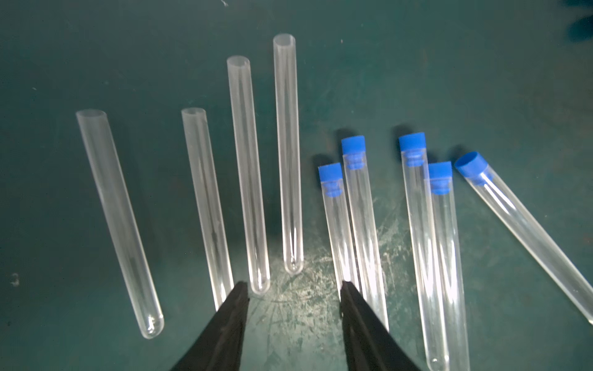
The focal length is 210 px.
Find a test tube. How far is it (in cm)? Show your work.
Location: (93, 122)
Edge pixels: (89, 109), (153, 337)
Apparent size = sqrt((153 - 89)**2 + (337 - 109)**2) = 237 px
Physical size ~ 15.3 cm
Distance = focal length * physical size / apparent size = 210 * 15.3 / 237 = 13.6 cm
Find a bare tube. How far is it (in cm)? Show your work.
Location: (192, 115)
Edge pixels: (198, 209), (220, 206)
Apparent size = sqrt((220 - 198)**2 + (209 - 206)**2) = 22 px
Physical size ~ 1.5 cm
Distance = focal length * physical size / apparent size = 210 * 1.5 / 22 = 14.3 cm
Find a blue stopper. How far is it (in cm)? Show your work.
Location: (439, 170)
Edge pixels: (439, 162), (443, 194)
Apparent size = sqrt((443 - 439)**2 + (194 - 162)**2) = 32 px
Physical size ~ 2.1 cm
Distance = focal length * physical size / apparent size = 210 * 2.1 / 32 = 13.8 cm
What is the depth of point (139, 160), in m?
0.142
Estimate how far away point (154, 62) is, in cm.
14.0
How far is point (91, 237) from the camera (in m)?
0.143
